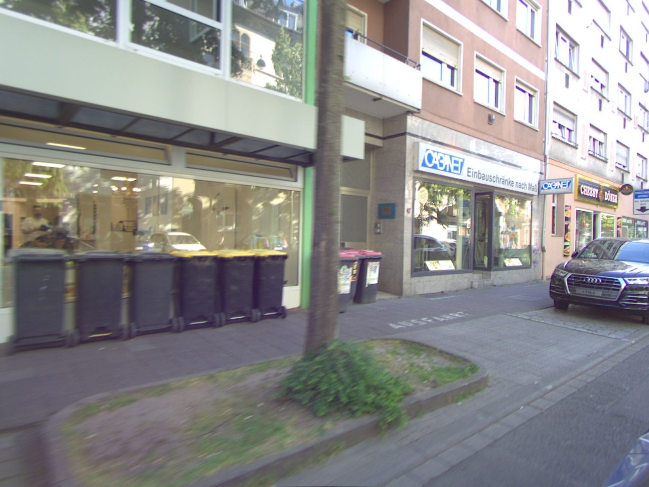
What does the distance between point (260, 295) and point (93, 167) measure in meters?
2.87

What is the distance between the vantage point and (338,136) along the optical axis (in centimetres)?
353

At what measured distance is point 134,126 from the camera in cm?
539

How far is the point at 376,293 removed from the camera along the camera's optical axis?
8.45m

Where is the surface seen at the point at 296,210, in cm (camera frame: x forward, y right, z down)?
(767, -54, -61)

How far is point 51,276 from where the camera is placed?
449cm

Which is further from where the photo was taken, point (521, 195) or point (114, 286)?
point (521, 195)

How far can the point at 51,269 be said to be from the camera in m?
4.49

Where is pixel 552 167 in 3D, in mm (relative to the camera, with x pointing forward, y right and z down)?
(14747, 8414, -2705)

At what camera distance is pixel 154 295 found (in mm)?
5249

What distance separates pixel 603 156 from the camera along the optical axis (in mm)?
18462

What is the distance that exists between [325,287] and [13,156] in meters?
4.78

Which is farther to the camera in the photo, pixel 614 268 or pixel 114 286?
pixel 614 268

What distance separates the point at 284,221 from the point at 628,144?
2244cm

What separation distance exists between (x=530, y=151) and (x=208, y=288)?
1212 cm

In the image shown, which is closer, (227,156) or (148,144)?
(148,144)

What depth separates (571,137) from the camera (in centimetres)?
1680

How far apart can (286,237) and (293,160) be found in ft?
5.38

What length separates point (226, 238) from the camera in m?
9.84

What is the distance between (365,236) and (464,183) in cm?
322

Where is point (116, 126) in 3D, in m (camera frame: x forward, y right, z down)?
(5.26, -2.71, -1.46)

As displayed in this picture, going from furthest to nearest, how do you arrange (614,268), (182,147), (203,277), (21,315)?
(614,268)
(182,147)
(203,277)
(21,315)

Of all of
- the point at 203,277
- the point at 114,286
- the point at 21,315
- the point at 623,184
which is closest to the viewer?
the point at 21,315
